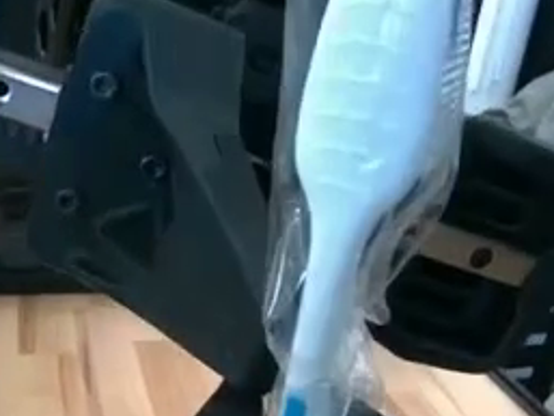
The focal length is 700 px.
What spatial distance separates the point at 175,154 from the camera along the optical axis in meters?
0.153

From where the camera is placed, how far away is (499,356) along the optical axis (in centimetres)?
20.0

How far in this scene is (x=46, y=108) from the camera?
16.4 centimetres

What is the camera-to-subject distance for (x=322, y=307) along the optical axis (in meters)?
0.088

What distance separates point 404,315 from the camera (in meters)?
0.201

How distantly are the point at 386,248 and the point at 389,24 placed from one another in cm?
2.7

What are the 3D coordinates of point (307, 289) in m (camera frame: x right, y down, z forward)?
(0.004, 0.011, 0.089)

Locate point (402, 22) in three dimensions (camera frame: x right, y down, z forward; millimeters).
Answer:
(15, -22, 88)

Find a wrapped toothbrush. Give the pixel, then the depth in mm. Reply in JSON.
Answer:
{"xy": [354, 175], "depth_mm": 89}

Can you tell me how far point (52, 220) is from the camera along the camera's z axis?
0.163m

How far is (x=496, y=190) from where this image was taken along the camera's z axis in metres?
0.188

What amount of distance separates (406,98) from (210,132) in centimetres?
7.4

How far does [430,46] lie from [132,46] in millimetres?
85

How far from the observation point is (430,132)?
88 mm
